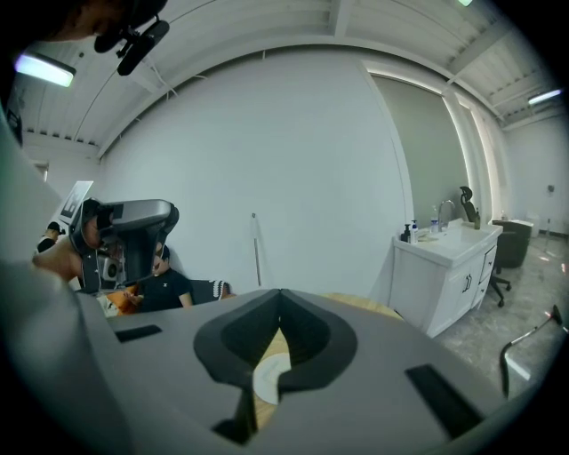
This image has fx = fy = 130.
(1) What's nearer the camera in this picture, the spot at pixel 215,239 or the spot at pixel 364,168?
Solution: the spot at pixel 364,168
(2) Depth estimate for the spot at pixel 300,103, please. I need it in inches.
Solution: approximately 30.6 inches
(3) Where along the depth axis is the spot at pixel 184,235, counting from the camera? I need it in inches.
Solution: approximately 37.9 inches
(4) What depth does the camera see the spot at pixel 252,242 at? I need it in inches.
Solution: approximately 35.9 inches
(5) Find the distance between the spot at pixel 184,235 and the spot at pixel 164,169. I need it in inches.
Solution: approximately 25.9 inches
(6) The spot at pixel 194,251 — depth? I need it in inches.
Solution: approximately 38.1 inches
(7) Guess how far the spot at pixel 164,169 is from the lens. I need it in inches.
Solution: approximately 36.7 inches
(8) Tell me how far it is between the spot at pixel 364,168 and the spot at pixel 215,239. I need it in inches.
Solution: approximately 46.2 inches
